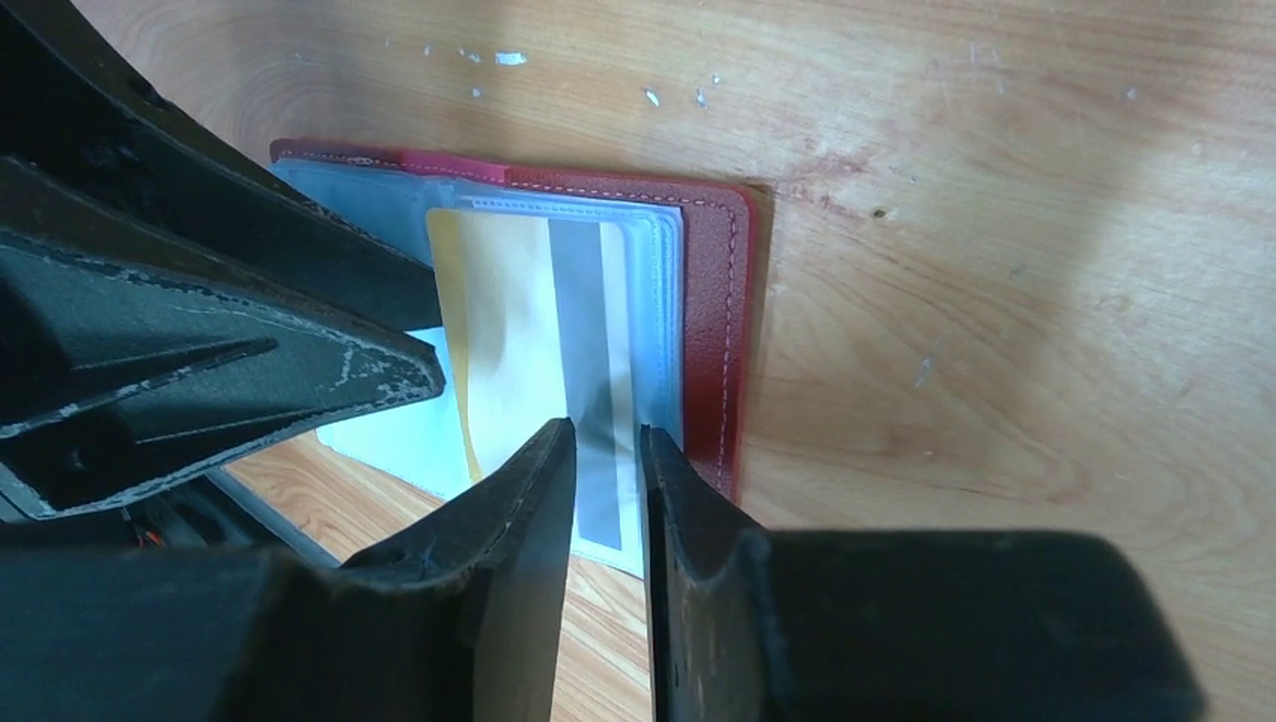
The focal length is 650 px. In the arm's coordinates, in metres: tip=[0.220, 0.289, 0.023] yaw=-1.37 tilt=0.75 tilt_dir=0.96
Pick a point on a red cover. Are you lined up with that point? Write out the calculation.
Red cover: at (720, 211)
Spot straight below the gripper: (618, 427)
Offset right in the image ≈ 0.024 m
Offset up in the image ≈ 0.052 m
Image right, in the arm's axes = (cos(yaw), sin(yaw)) = (cos(-1.37), sin(-1.37)) = (0.199, -0.980)
Image up, in the arm's axes = (-sin(yaw), cos(yaw)) = (0.980, 0.199)
Move = offset right × image right + offset up × image up = 0.024 × (0.199, -0.980) + 0.052 × (0.980, 0.199) = (0.056, -0.013) m
Goal = tip + move = (0.220, 0.289) + (0.056, -0.013) = (0.276, 0.276) m
Distance to move = √(0.056² + (-0.013)²) = 0.057 m
Lined up (within 0.02 m)? 0.057 ≥ 0.02, so no
